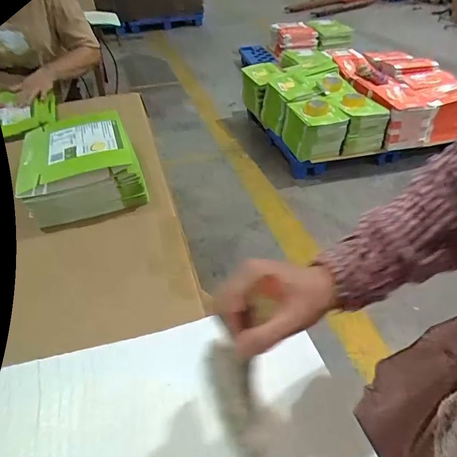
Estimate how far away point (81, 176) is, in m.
0.792
